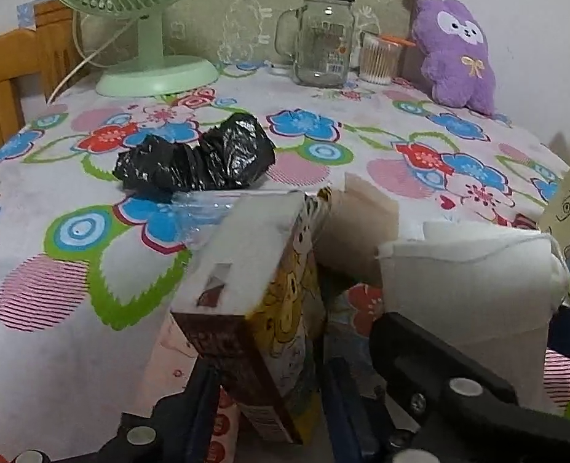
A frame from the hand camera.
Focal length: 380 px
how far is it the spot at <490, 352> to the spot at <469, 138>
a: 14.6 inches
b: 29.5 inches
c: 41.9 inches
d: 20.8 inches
a

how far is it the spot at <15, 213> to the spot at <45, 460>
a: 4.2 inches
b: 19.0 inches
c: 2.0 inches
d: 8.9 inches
d

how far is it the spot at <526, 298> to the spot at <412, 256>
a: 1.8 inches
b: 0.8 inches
a

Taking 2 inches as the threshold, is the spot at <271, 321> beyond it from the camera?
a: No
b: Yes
b

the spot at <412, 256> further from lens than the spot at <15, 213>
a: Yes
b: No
b

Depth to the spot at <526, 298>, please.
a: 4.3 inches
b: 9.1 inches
a

